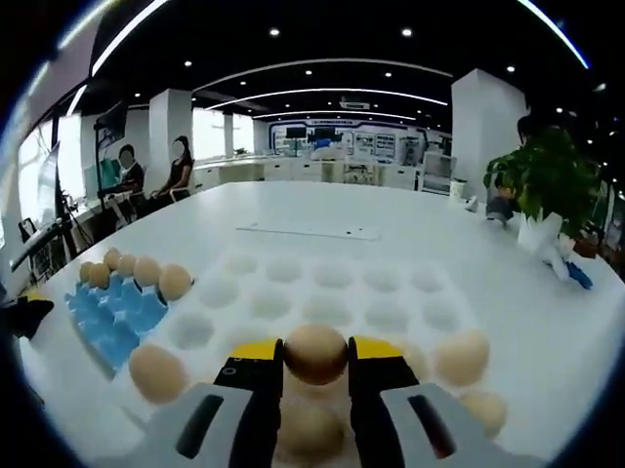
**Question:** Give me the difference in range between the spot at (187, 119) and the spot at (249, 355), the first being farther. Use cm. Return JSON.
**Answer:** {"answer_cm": 316.4}

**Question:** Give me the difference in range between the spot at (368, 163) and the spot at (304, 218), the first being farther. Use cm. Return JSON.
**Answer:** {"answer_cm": 209.6}

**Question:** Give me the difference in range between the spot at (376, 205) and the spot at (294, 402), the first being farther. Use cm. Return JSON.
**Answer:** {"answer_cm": 51.4}

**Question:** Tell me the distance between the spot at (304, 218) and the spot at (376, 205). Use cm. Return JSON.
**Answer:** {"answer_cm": 25.5}

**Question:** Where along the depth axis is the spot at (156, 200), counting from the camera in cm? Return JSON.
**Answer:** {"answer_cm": 172.2}

